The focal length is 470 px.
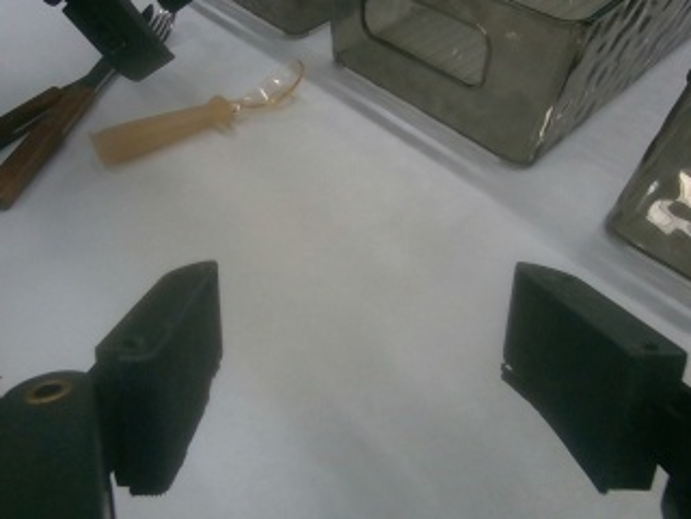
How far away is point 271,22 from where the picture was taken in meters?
0.332

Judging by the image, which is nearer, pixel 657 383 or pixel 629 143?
pixel 657 383

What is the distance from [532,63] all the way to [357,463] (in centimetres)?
17.7

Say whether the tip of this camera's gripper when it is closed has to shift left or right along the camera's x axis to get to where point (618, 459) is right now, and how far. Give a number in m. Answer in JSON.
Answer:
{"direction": "right", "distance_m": 0.040}

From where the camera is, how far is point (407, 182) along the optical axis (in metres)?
0.242

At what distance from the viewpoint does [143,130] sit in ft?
0.828

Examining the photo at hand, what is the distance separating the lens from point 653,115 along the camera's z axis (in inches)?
10.53

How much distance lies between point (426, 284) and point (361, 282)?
28mm

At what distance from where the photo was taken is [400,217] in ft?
0.751

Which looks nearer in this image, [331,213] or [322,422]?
[322,422]

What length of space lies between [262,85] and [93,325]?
0.180 m

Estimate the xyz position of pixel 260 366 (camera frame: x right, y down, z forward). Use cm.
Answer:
(-3.4, 4.3, 18.6)

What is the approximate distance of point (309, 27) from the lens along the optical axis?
1.075 feet

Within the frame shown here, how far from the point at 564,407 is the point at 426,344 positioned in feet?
0.341

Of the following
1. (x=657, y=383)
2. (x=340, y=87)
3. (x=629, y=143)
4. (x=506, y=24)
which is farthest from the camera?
(x=340, y=87)

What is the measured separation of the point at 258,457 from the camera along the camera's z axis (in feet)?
0.543

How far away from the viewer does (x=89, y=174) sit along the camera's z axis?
253 mm

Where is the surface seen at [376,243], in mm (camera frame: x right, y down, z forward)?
(14, -8, 220)

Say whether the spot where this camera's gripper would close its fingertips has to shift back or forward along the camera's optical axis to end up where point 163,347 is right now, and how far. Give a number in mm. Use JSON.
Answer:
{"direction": "back", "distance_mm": 47}

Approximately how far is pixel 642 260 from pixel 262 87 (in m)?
0.228

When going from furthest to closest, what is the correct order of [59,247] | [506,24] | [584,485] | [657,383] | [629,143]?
[629,143] > [59,247] > [506,24] > [584,485] > [657,383]

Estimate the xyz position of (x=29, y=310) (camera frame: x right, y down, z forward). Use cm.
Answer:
(-14.2, 2.3, 20.2)

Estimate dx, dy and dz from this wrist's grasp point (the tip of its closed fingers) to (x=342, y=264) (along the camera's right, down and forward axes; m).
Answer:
(-0.005, -0.004, 0.101)

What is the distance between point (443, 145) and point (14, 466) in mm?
242

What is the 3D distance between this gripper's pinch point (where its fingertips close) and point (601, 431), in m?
0.056

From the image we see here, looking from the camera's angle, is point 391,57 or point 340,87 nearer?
point 391,57

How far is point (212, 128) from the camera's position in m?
0.272
